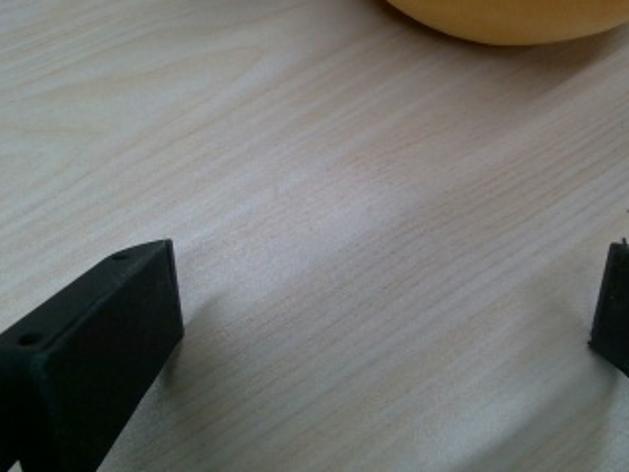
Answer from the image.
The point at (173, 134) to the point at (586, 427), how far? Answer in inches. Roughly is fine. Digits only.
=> 5
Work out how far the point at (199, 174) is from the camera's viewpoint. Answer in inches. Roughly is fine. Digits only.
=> 5
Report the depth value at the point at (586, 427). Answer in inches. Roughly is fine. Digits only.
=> 3
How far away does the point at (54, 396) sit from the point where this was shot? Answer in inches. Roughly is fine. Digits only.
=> 2
